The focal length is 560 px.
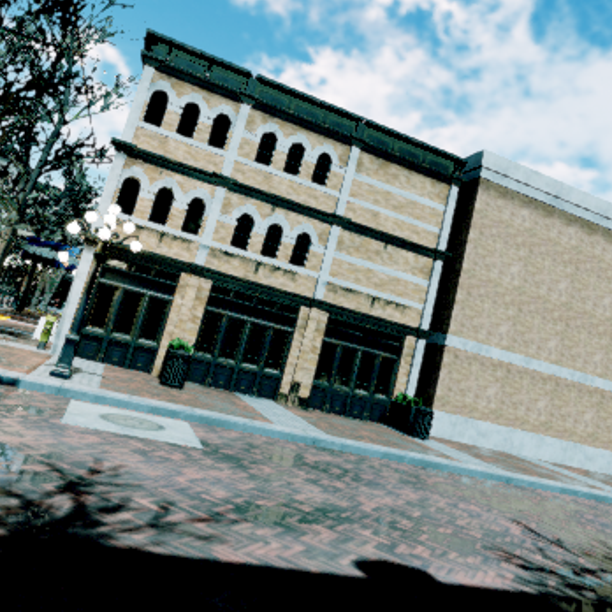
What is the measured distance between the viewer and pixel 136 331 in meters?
16.7

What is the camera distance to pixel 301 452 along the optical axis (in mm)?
10762

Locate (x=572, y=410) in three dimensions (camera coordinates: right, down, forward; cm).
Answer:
(1028, 397, 2152)

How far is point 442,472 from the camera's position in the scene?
12.7m

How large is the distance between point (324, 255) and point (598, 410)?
42.2ft

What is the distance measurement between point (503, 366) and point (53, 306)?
51660mm

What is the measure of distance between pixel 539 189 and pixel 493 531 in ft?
52.8

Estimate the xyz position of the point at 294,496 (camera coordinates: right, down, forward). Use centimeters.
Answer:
(-12, 240, 743)

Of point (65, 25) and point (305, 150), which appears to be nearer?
point (305, 150)

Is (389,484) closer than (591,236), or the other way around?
(389,484)

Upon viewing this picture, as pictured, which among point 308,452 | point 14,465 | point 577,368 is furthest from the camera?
point 577,368

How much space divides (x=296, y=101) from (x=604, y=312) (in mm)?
14698

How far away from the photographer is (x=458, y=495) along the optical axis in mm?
10352

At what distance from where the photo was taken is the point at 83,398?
10645 mm

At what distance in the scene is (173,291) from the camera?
1712 cm

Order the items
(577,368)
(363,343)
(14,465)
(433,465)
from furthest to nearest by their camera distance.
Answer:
1. (577,368)
2. (363,343)
3. (433,465)
4. (14,465)

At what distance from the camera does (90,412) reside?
9594 mm

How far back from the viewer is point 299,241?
18.3m

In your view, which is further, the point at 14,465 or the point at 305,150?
the point at 305,150

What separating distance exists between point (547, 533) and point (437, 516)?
2.07 m

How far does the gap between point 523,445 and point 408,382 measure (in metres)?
5.35

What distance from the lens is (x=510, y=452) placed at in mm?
20388

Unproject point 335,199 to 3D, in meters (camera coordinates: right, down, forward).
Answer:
(1.00, -3.58, 18.48)
